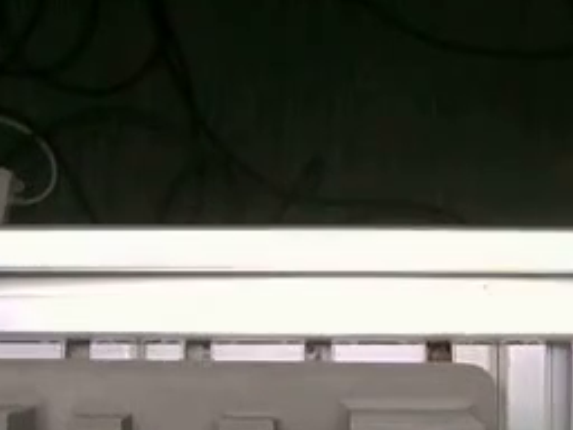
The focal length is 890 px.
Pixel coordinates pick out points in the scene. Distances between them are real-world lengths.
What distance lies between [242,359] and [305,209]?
0.821 meters

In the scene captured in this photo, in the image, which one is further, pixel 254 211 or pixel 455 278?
pixel 254 211

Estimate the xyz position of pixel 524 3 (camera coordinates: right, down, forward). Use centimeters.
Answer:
(29.5, -26.0, 110.0)

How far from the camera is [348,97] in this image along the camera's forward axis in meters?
1.111

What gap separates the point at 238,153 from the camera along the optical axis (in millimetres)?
1121

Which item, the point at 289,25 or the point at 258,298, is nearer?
the point at 258,298

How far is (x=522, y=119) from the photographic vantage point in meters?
1.091

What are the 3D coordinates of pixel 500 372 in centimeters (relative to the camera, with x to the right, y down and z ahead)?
(7.0, 5.2, 28.2)

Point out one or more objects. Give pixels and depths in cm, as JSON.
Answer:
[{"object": "grey holder", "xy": [310, 397], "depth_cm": 27.9}]

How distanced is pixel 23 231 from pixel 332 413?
0.117 m

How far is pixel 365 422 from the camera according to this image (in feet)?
0.825

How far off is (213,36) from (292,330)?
886mm

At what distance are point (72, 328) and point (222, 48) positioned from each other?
869mm

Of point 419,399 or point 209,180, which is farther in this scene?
point 209,180

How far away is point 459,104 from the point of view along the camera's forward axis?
109.8cm

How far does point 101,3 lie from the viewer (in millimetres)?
1153

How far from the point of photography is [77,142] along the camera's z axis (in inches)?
45.02

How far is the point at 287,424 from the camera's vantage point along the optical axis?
278mm
